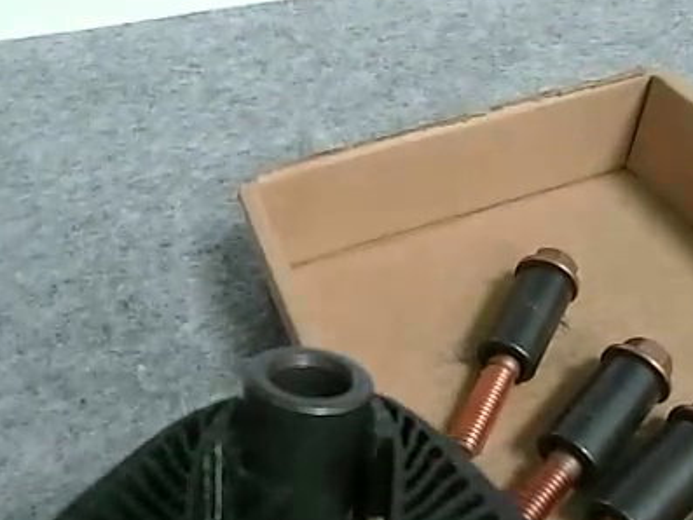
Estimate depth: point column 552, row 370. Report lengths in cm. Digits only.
23.2
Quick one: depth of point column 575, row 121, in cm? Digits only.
27.6
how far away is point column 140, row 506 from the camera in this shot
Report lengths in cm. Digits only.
9.7
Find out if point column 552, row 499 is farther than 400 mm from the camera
no
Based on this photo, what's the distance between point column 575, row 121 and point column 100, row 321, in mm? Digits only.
176
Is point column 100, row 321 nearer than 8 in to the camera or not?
no
